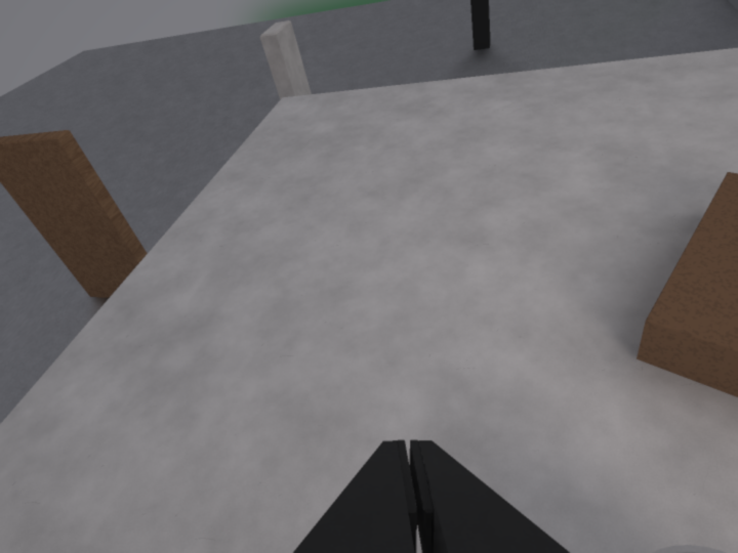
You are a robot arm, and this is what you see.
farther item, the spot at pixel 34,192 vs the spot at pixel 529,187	the spot at pixel 34,192
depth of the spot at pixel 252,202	0.714m
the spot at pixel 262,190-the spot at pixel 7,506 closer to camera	the spot at pixel 7,506
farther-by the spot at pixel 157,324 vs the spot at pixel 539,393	0.160m
